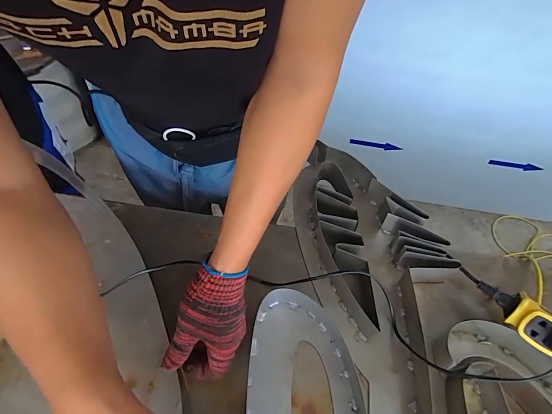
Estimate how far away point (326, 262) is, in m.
0.500
